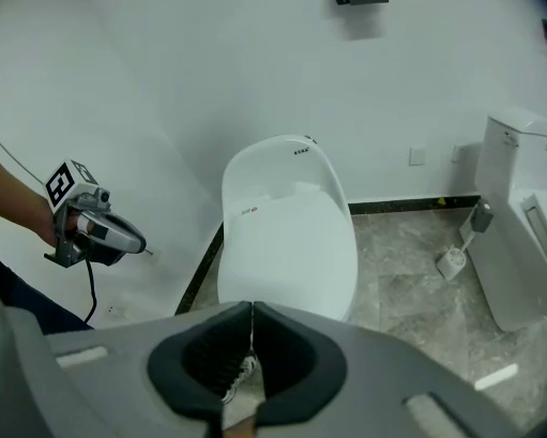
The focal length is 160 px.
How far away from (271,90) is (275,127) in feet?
0.555

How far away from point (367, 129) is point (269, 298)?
2.493ft

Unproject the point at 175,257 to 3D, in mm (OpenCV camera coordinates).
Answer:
(-576, 229, 829)

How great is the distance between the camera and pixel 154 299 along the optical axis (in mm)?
670

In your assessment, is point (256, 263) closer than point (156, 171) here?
Yes

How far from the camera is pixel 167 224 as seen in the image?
0.805 meters

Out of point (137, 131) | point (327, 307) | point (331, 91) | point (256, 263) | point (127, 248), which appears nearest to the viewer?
point (127, 248)

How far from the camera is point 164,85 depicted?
0.583m

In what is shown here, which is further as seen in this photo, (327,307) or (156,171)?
(156,171)

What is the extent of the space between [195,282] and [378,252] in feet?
3.557

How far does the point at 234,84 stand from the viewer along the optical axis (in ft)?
1.892

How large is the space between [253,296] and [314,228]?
0.230 meters

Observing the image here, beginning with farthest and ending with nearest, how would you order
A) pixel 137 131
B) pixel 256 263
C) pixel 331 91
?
pixel 137 131, pixel 331 91, pixel 256 263

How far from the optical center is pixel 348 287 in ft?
1.015

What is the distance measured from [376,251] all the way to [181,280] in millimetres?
1106

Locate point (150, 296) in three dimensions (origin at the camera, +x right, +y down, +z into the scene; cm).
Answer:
(-63.6, 41.0, 65.1)

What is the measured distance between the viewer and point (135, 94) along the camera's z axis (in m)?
0.588

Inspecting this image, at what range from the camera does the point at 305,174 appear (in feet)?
1.760

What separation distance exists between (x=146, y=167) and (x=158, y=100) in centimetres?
39.7

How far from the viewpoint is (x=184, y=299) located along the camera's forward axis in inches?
32.81

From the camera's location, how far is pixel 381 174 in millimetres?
745

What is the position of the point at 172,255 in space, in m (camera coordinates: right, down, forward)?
(-0.581, 0.214, 0.816)

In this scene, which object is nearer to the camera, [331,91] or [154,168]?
[331,91]
